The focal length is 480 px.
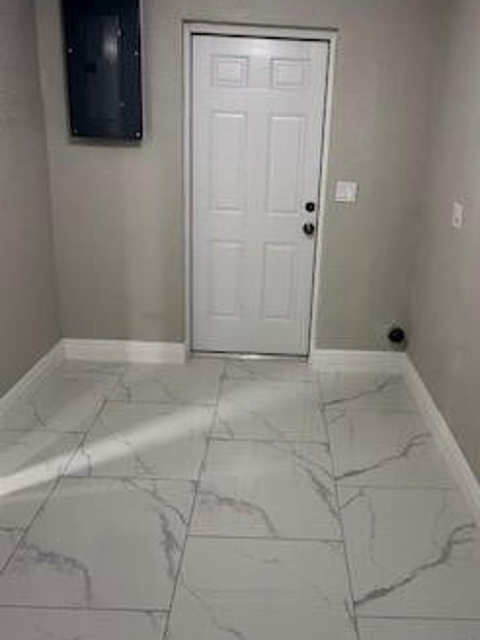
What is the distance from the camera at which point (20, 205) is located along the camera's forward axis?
2.62 meters

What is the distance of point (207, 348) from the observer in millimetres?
3367

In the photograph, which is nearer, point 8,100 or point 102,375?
point 8,100

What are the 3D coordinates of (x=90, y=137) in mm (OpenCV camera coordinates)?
(-851, -1080, 2752)

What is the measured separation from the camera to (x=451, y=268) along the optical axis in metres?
2.30

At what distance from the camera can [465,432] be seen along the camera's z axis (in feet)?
7.06

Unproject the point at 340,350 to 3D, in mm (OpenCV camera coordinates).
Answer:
(673, 166, 3152)

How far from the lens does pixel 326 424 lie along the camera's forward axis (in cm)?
264

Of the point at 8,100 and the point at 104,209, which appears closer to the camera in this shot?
the point at 8,100

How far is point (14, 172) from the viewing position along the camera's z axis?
2523mm

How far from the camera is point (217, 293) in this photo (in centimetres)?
320

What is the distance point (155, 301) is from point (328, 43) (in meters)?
1.88

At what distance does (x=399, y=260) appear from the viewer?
2.91 metres

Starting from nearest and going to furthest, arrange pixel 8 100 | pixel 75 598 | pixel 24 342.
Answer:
pixel 75 598 → pixel 8 100 → pixel 24 342

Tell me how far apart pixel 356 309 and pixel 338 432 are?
0.84 metres

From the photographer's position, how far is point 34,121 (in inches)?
104

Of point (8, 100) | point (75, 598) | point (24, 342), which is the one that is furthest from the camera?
point (24, 342)

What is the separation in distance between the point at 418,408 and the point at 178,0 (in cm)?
264

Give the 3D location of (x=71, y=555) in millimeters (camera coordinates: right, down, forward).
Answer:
(-586, 811, 1914)

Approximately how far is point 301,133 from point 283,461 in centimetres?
182

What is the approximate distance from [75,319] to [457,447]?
2.36 m

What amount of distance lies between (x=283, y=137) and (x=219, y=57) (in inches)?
23.0

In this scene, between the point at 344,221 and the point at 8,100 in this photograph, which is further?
the point at 344,221
